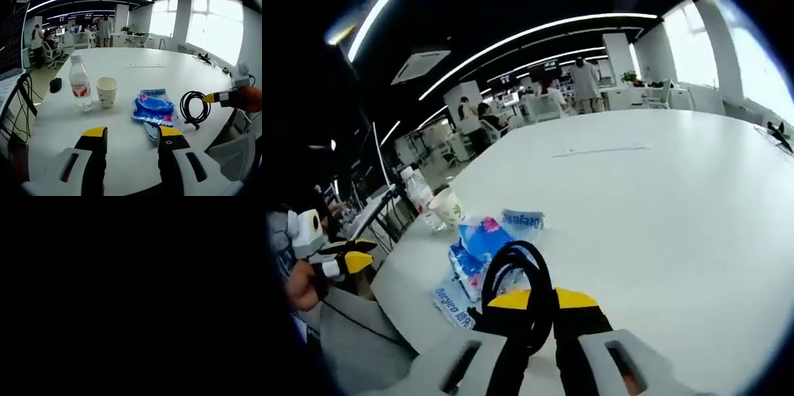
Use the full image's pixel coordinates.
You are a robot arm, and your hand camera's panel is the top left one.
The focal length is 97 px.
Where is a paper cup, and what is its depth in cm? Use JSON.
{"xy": [105, 91], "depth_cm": 25.7}
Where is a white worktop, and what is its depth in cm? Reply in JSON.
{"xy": [166, 74], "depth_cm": 58.1}
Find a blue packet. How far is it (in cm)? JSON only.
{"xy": [153, 109], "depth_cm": 28.8}
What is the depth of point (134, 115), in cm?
27.1
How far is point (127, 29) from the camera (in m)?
3.345
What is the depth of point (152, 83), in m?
0.466
